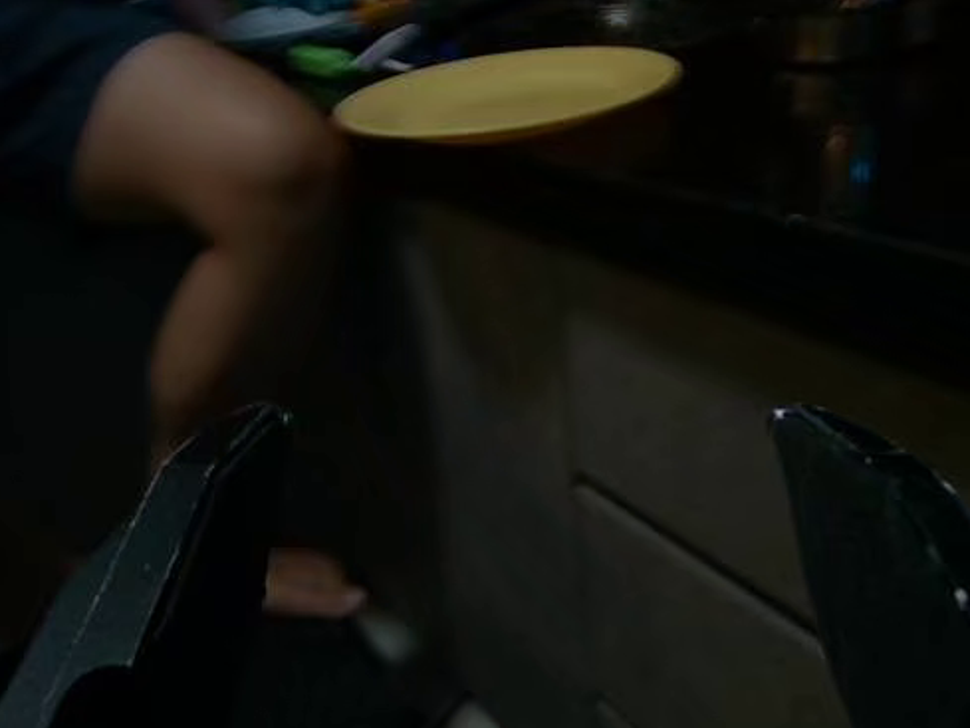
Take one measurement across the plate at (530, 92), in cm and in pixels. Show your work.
Real span ≈ 21.0 cm
Edges: (340, 122), (681, 70)
Apparent span = √((681 - 340)² + (122 - 70)²) = 345 px
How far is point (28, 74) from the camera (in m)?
0.603
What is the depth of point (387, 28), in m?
0.775
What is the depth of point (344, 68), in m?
0.700
